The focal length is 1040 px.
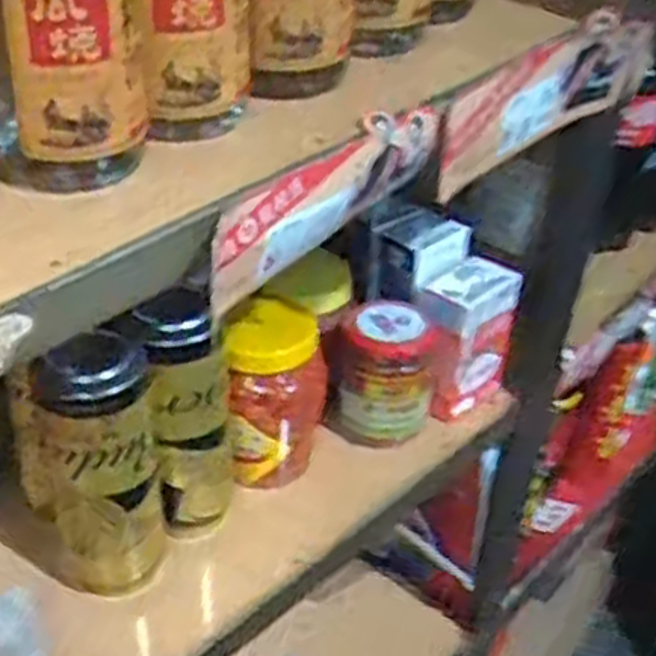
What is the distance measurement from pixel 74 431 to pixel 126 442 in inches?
1.18

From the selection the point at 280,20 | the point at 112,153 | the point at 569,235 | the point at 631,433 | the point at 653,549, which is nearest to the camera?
the point at 112,153

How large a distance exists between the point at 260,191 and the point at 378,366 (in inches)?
11.91

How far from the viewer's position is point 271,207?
469mm

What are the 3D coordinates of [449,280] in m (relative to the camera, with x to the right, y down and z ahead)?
(0.091, -0.035, 0.787)

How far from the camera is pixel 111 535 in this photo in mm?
607

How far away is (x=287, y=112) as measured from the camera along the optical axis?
0.548m

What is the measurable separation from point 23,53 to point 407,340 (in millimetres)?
405

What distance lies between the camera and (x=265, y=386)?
68.7 cm

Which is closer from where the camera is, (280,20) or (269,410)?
(280,20)

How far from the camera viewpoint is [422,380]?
76.5 cm

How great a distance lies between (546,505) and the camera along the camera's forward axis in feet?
3.944

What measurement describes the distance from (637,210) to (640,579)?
2.517 feet

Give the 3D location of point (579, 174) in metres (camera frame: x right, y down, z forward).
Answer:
(0.211, -0.128, 0.892)

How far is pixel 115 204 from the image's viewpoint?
464mm

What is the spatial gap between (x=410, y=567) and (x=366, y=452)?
1.080ft

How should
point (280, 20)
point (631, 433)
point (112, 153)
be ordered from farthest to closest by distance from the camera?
point (631, 433)
point (280, 20)
point (112, 153)

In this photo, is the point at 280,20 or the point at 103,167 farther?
the point at 280,20

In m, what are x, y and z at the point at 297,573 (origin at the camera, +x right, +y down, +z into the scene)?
(-0.020, 0.158, 0.660)

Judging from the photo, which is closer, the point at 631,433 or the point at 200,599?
the point at 200,599

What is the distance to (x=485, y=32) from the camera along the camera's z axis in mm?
698

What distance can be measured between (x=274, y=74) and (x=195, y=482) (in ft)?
0.961

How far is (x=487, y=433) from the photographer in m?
0.847
